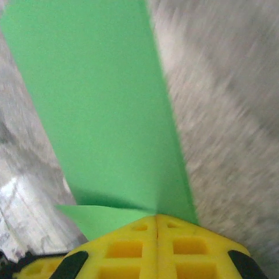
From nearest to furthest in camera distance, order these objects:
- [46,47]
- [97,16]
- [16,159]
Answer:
[97,16]
[46,47]
[16,159]

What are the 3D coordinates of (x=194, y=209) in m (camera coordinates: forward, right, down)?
(0.076, 0.019, 0.024)

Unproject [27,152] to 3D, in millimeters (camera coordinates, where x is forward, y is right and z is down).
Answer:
(210, -100, 11)

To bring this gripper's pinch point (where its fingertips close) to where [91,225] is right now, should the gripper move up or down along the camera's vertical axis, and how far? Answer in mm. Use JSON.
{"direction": "down", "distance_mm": 20}

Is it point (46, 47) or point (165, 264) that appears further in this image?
point (46, 47)

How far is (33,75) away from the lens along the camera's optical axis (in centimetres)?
13.5

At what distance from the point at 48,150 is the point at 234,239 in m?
0.138

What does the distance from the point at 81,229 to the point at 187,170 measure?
0.117 metres

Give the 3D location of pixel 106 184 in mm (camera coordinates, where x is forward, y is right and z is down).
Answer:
(116, -16, 23)

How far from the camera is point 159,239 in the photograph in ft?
0.228

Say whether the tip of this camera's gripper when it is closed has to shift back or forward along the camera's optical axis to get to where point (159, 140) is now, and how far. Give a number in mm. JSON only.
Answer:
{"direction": "back", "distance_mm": 17}

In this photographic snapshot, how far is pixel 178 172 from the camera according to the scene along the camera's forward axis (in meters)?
0.075

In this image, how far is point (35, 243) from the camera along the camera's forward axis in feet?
1.344

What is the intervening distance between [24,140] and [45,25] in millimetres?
126

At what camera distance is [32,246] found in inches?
17.67

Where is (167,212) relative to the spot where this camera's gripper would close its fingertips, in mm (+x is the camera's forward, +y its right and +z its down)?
(-6, 3, -8)

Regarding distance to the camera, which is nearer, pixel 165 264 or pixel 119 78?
pixel 165 264

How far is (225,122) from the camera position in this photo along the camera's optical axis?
56 millimetres

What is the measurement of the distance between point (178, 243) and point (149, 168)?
1.10 inches

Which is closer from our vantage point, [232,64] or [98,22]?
[232,64]

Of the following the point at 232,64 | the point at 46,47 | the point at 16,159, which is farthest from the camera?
the point at 16,159

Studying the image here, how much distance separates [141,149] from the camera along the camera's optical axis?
85mm

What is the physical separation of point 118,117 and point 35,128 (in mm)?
105

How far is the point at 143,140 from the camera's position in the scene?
0.082 meters

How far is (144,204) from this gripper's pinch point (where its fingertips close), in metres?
0.011

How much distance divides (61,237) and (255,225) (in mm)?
227

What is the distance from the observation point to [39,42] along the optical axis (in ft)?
0.377
